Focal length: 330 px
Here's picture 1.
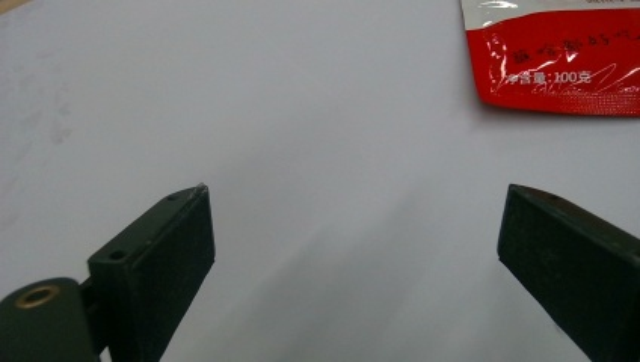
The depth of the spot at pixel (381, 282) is 131 millimetres.
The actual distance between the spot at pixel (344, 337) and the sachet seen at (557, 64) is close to 163 millimetres.
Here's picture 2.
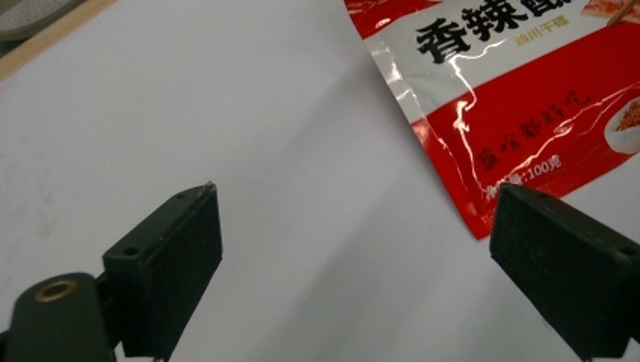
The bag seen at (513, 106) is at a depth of 163 millimetres.
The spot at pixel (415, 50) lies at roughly 180 millimetres from the camera.
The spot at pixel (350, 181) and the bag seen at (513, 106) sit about 90 millimetres from each other.
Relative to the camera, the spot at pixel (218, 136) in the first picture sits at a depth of 180 millimetres.
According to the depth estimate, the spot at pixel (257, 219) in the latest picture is 177 millimetres from the camera.
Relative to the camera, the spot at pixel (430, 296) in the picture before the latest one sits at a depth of 126 millimetres.
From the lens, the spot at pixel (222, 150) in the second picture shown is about 204 millimetres away.
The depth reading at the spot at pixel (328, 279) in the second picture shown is 155 millimetres.
